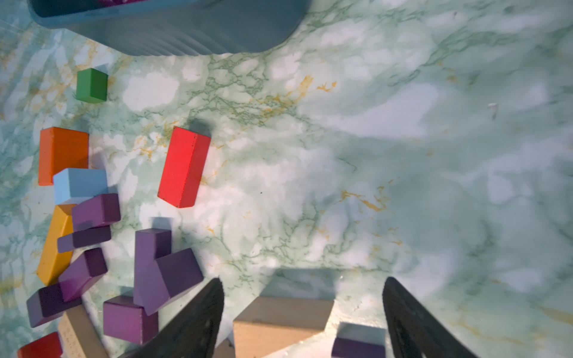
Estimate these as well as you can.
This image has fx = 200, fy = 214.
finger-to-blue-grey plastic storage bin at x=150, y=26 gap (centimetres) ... 18.1
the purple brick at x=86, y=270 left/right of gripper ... left
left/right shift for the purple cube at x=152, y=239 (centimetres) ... 12.7 to the left
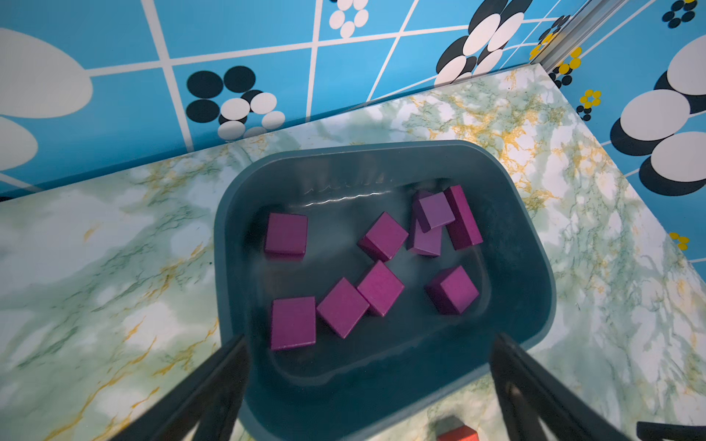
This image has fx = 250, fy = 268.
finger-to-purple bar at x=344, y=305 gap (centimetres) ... 9.1
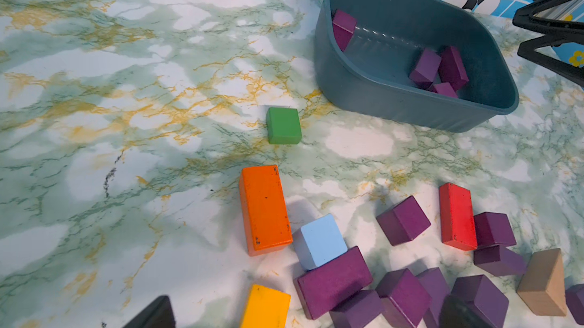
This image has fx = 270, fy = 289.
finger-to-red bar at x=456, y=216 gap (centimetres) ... 24.4
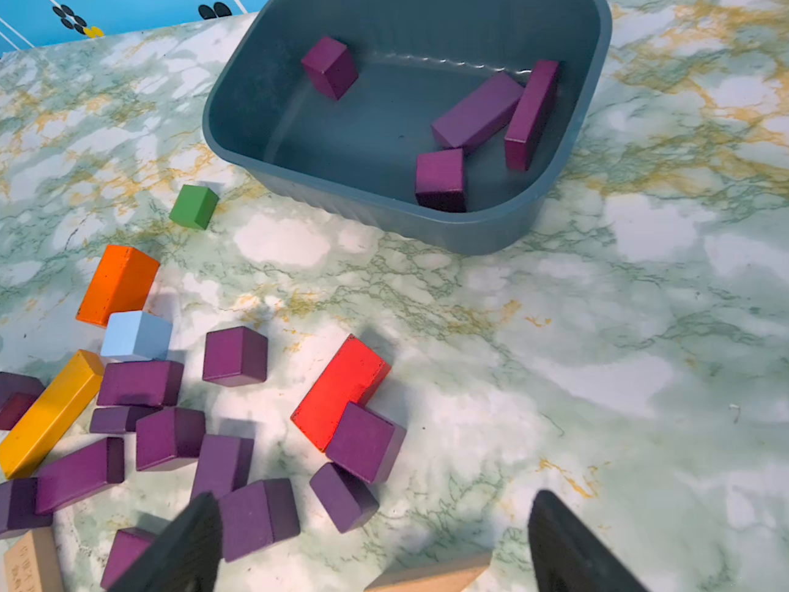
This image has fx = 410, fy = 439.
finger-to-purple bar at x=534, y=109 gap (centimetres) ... 23.8
